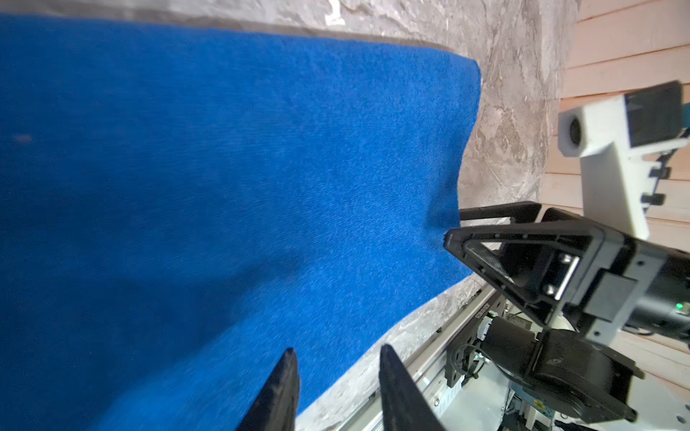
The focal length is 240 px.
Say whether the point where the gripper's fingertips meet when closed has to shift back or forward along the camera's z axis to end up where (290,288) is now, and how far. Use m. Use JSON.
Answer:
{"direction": "forward", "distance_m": 0.030}

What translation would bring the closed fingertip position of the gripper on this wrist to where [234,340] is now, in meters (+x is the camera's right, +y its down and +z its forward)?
(-0.046, -0.001, 0.015)

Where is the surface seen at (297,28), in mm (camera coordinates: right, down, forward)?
(-19, -82, 110)

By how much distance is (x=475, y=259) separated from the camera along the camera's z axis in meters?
0.18

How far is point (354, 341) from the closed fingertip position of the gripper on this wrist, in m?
0.07

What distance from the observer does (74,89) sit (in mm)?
65

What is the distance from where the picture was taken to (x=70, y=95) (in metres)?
0.07

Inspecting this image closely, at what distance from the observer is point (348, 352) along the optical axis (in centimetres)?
15.9

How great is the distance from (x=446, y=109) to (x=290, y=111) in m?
0.12

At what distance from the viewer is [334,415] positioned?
0.618 feet

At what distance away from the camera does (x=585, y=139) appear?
154mm

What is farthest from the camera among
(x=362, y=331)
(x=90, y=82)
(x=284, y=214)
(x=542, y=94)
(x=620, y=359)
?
(x=542, y=94)

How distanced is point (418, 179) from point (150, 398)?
0.18 metres

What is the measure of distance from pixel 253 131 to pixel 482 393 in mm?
632

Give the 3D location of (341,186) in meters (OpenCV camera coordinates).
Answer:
(0.002, -0.017, 0.130)

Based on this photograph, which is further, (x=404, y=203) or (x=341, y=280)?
(x=404, y=203)

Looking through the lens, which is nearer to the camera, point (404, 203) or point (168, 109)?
point (168, 109)

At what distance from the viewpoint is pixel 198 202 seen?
0.291ft

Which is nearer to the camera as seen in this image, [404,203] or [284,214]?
[284,214]

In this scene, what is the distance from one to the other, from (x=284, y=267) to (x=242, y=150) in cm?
5.4

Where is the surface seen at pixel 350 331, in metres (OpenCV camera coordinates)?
(0.008, 0.068, 0.158)

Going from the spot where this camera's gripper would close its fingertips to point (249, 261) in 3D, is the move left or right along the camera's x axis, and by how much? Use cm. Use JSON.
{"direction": "left", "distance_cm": 3.9}

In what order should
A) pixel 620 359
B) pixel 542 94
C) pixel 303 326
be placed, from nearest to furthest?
1. pixel 303 326
2. pixel 620 359
3. pixel 542 94

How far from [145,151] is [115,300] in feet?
0.15

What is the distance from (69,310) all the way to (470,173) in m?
0.30

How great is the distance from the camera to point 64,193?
0.222 feet

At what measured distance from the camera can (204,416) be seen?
4.13 inches
